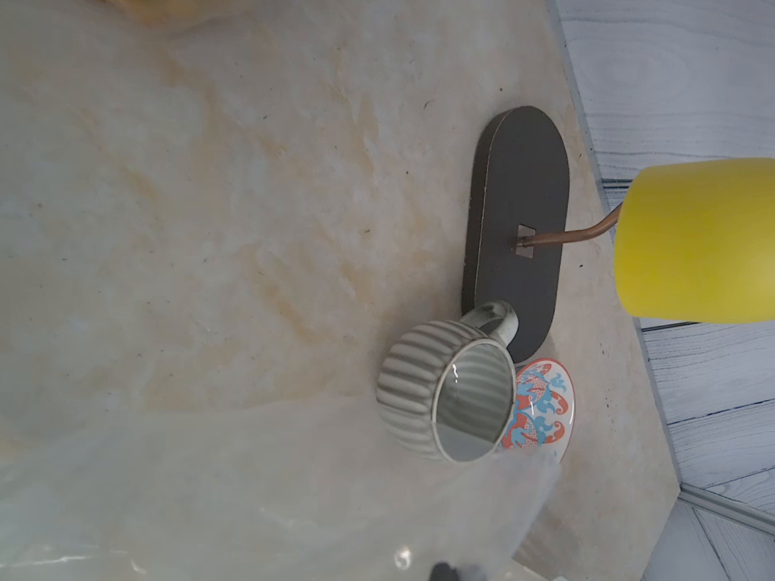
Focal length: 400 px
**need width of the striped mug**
10.3 centimeters

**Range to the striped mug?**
30.4 centimeters

